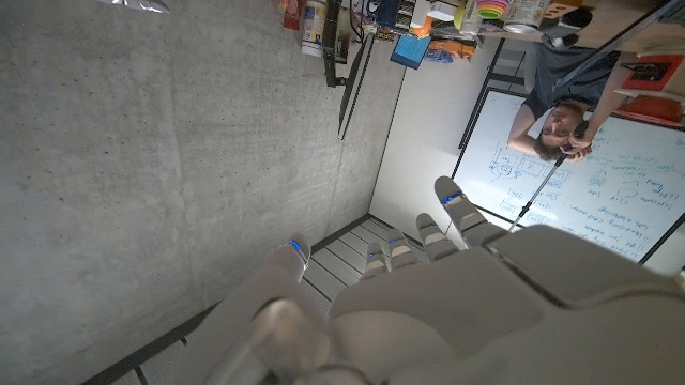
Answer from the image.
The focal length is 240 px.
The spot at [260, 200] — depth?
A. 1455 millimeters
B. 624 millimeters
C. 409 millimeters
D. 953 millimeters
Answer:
A
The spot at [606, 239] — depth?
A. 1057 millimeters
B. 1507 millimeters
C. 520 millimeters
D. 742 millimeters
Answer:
B
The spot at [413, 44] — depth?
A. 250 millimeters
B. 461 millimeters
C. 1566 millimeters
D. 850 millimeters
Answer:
C
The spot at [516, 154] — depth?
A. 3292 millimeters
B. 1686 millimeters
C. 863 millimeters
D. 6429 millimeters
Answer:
B
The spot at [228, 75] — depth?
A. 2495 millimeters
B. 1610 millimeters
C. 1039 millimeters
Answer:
C
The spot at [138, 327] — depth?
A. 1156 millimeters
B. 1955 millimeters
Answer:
A
